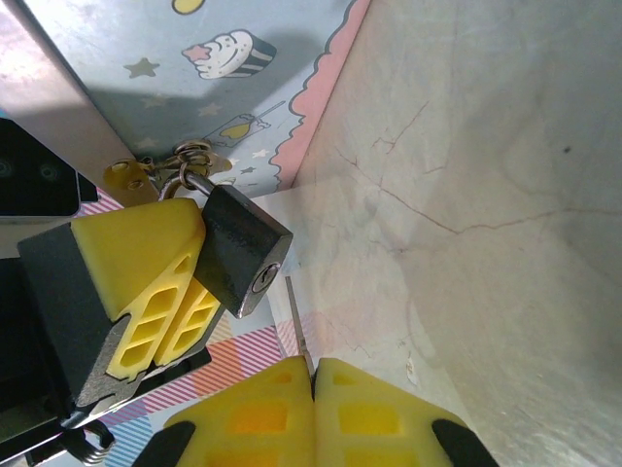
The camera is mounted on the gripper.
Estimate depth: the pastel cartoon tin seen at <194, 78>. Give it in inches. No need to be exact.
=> 3 in
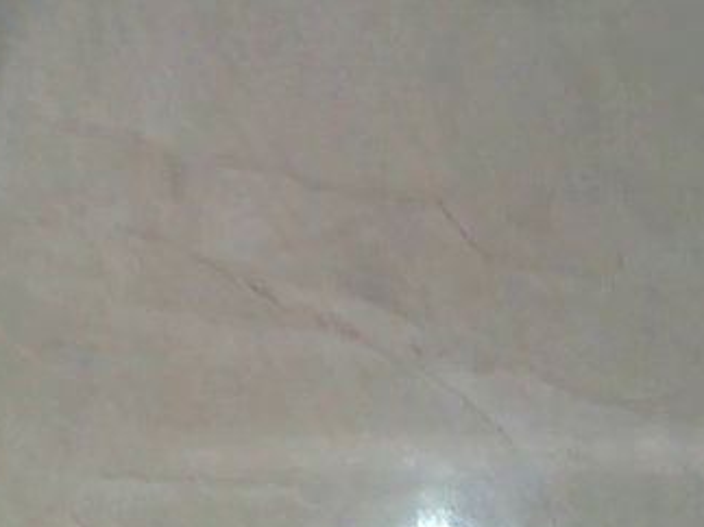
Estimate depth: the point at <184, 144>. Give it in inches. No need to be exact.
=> 8 in
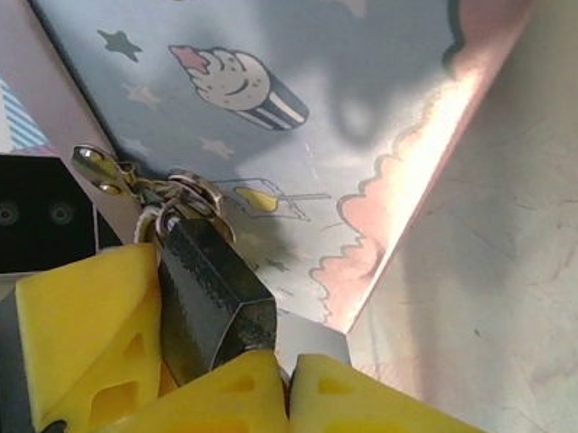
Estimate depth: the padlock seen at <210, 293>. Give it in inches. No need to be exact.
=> 4 in
